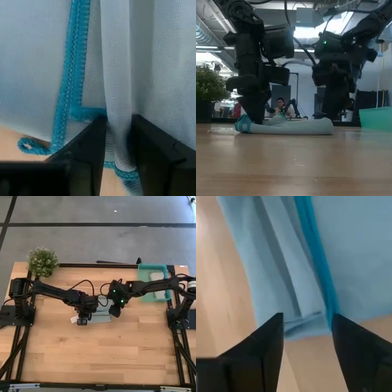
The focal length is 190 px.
> Work out how far left or right the blue towel near [116, 103] is from the claw. (in centimetres)
Left 0.3 cm.
> Range to the blue towel near [116, 103]?
[A] 15.1 cm
[B] 9.7 cm
[B] 9.7 cm
